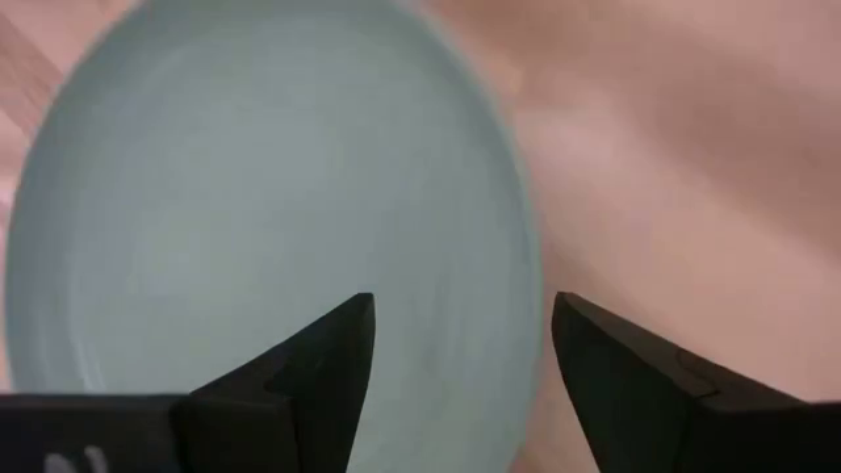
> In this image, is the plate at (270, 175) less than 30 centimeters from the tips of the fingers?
yes
